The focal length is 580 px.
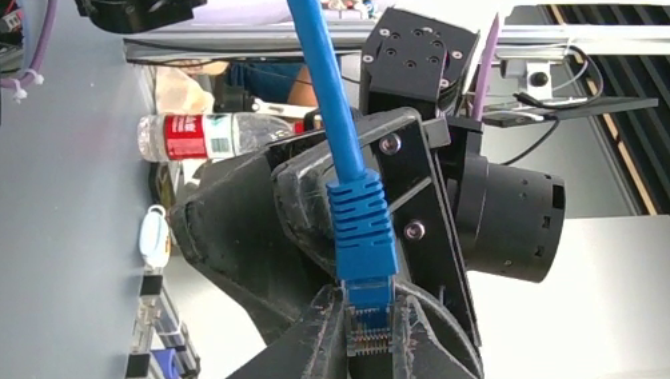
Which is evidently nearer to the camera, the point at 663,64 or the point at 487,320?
the point at 487,320

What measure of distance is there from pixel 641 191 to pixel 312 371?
3.447 meters

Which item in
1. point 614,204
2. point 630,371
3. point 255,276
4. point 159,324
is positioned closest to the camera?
point 255,276

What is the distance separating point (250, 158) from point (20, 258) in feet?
1.303

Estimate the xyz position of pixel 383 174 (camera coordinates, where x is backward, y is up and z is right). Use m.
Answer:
(-0.187, 0.005, 0.016)

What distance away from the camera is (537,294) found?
260.0cm

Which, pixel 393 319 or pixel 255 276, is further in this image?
pixel 255 276

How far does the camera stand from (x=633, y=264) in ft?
8.933

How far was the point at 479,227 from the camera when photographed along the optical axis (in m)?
0.268

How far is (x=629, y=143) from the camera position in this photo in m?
3.231

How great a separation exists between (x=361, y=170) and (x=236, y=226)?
3.9cm

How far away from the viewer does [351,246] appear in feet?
0.407

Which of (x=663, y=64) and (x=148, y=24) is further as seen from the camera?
(x=663, y=64)

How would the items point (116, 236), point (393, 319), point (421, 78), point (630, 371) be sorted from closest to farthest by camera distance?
point (393, 319) → point (421, 78) → point (116, 236) → point (630, 371)

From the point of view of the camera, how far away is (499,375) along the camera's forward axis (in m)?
2.363

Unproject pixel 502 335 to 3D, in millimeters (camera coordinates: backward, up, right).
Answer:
(-2465, -649, 745)

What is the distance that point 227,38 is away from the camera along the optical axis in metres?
0.795

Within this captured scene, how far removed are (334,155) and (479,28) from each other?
0.838 ft

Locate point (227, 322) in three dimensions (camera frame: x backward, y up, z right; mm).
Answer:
(-2500, -574, -456)

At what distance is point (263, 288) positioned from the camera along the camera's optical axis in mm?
150

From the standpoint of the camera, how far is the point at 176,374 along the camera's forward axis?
88.1 centimetres

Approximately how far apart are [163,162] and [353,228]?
2.597 ft

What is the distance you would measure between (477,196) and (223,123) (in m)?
0.596
